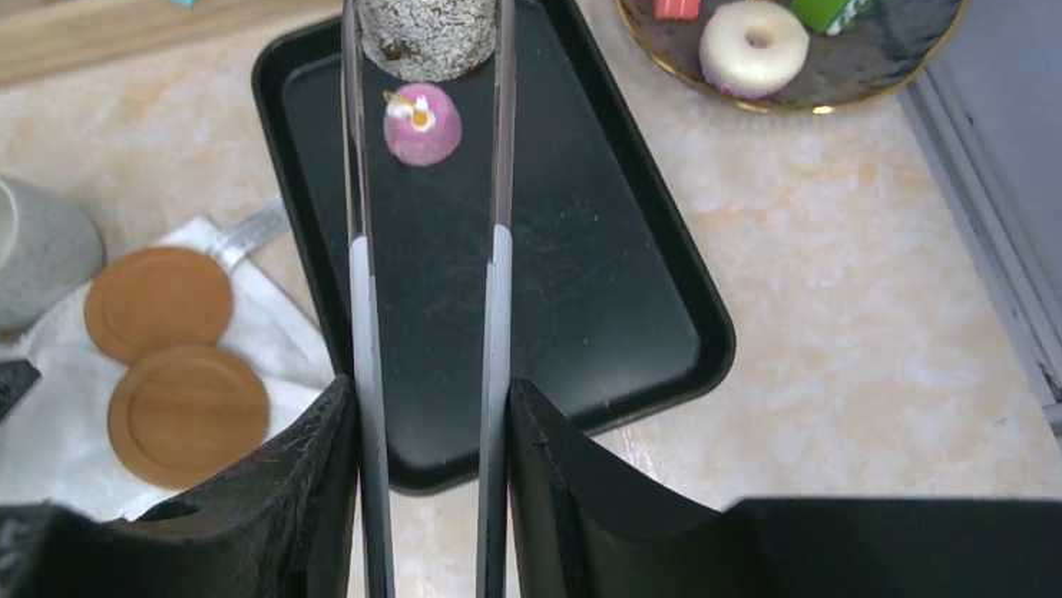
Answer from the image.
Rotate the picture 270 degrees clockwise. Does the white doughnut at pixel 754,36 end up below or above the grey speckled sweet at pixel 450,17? Above
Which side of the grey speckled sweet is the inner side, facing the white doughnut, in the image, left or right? Right
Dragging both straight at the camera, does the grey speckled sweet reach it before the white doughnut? Yes
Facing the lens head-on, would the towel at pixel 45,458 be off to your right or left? Right
